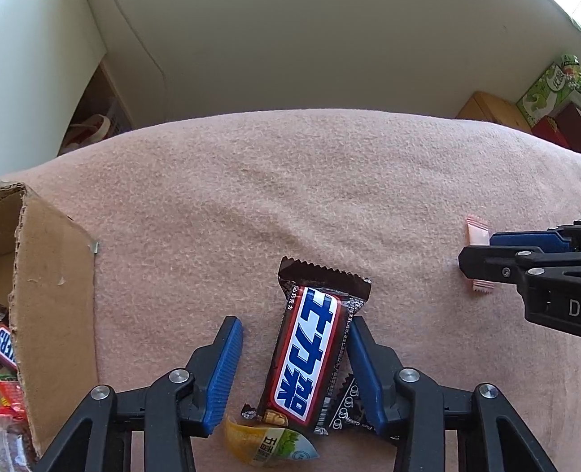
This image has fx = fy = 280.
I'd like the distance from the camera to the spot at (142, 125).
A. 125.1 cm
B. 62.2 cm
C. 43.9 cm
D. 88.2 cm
B. 62.2 cm

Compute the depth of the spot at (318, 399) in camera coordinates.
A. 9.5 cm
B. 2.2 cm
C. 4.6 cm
A. 9.5 cm

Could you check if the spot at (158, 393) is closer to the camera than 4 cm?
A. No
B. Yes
A. No

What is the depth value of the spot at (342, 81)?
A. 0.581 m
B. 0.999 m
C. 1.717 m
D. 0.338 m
A. 0.581 m

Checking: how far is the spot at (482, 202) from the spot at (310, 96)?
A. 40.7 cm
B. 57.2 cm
B. 57.2 cm

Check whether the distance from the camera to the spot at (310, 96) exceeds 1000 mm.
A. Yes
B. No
B. No

